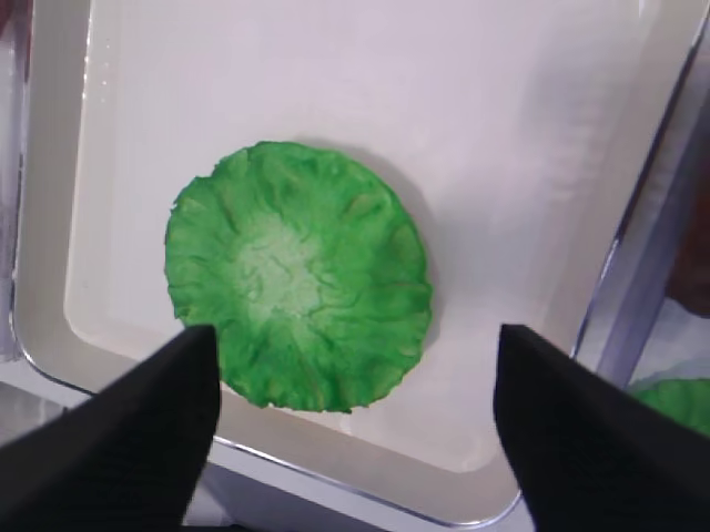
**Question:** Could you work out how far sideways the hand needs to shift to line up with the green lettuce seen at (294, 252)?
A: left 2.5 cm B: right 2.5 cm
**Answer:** A

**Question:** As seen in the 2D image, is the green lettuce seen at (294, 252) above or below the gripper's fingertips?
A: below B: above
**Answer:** B

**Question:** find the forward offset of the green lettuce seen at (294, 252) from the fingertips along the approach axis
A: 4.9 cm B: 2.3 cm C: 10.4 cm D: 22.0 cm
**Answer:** C

